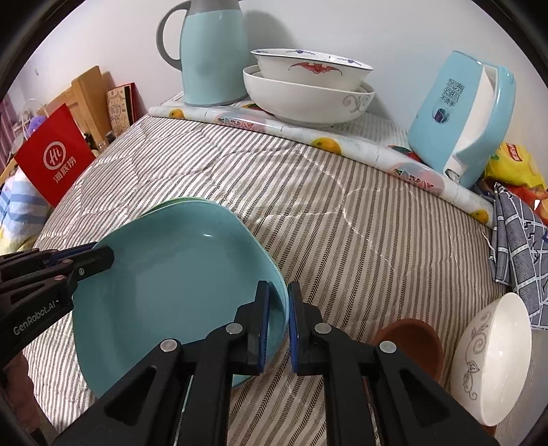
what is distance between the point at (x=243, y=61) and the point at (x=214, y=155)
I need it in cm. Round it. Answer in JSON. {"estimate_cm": 20}
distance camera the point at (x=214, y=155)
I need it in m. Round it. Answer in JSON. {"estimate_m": 0.24}
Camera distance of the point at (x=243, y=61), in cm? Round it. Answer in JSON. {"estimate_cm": 27}
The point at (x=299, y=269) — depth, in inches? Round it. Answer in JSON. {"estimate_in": 7}
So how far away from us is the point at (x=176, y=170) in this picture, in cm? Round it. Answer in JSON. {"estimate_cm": 22}
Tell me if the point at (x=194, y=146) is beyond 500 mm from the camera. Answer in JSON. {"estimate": false}
